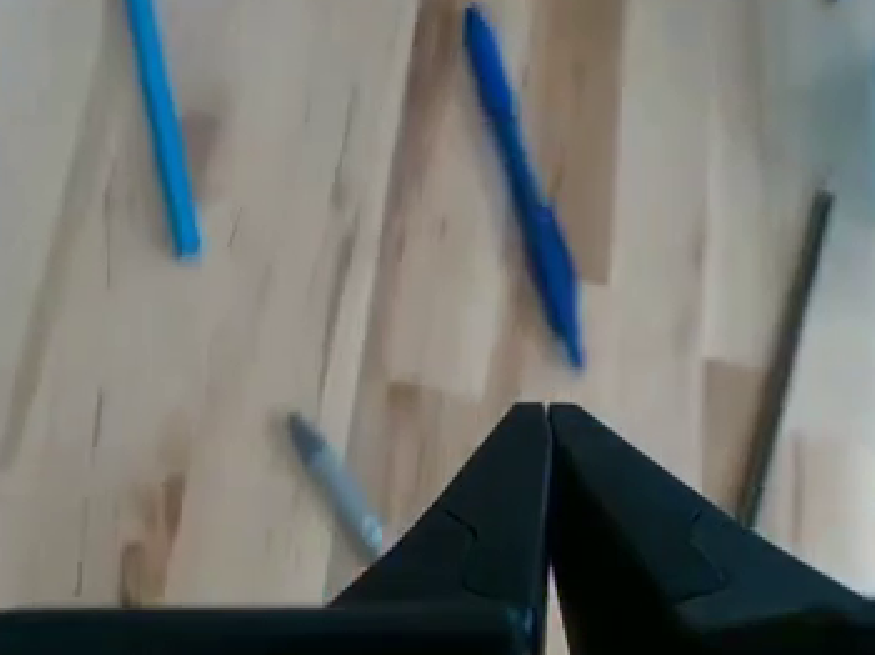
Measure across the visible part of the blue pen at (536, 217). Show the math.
Actual size ≈ 13.8 cm
Edge pixels: (474, 5), (582, 369)
Size in the image = sqrt((582 - 474)^2 + (369 - 5)^2) = 380 px
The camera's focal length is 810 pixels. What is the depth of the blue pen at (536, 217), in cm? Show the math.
Depth = focal length * actual size / size in the image = 810 * 13.8 / 380 = 29.4 cm
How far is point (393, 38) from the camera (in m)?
0.29
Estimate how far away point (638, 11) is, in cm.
33.7
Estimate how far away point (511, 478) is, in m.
0.08
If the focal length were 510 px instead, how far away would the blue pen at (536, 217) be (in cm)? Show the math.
Depth = focal length * actual size / size in the image = 510 * 13.8 / 380 = 18.5 cm
